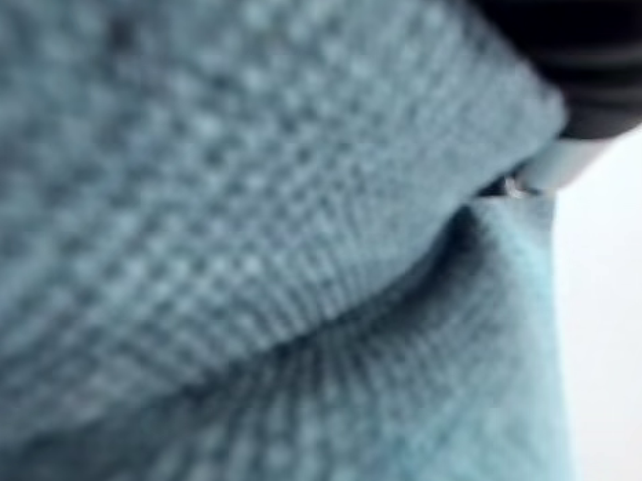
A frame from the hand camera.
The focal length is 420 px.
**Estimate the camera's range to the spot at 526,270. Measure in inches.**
3.0

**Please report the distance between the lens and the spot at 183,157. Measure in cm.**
6.3

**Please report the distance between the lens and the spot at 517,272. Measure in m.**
0.072

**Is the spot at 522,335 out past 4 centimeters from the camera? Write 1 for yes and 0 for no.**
1

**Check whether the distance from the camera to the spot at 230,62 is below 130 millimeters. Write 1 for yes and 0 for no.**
1

